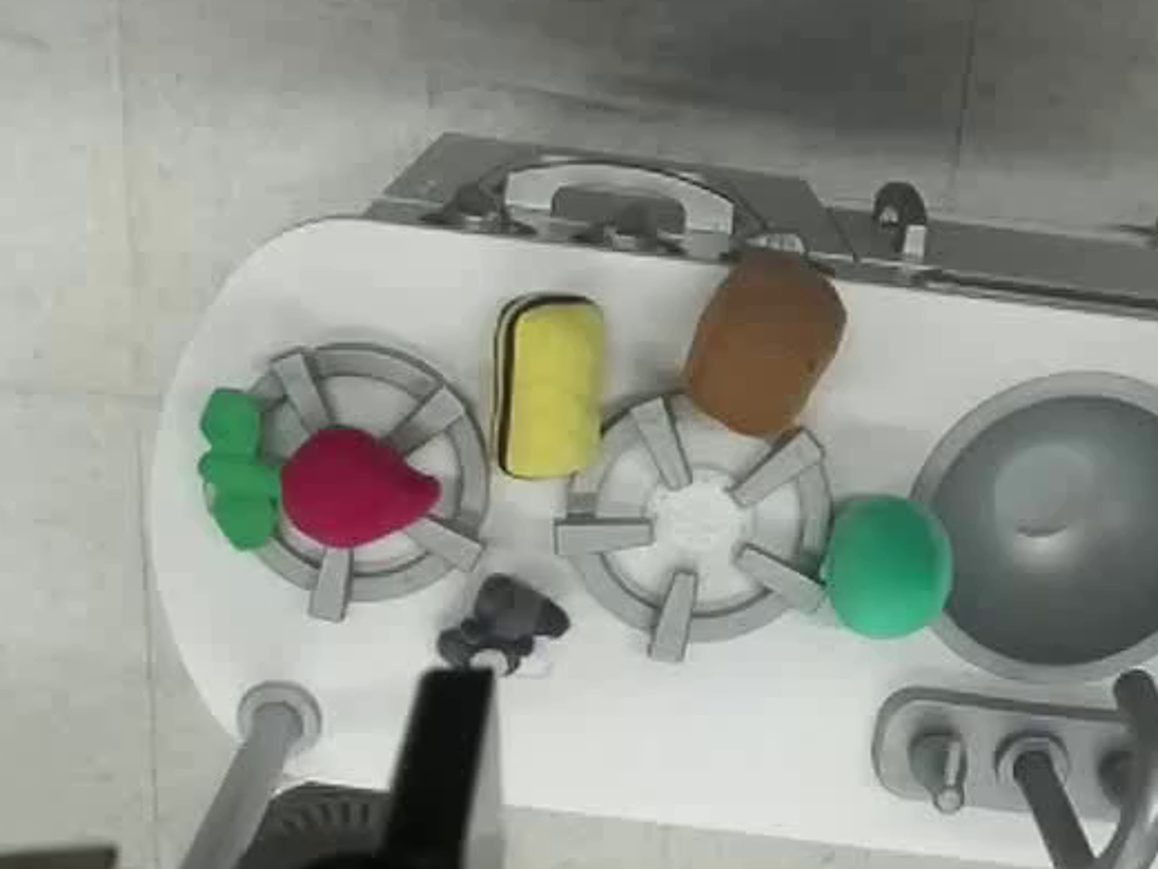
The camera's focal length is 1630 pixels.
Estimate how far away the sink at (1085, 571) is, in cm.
80.7
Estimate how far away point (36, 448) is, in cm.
128.9
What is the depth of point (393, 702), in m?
0.86
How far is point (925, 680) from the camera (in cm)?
83.2
